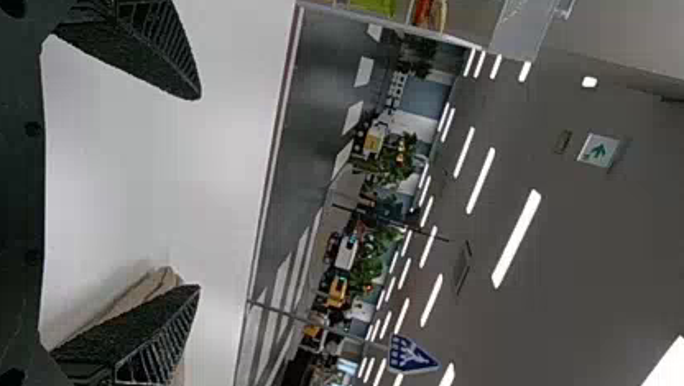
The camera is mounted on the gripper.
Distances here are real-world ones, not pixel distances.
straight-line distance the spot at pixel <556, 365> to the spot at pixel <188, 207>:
3.39 meters
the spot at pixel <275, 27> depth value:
0.48 meters
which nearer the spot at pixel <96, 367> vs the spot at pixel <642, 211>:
the spot at pixel <96, 367>
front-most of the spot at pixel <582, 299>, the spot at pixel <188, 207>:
the spot at pixel <188, 207>
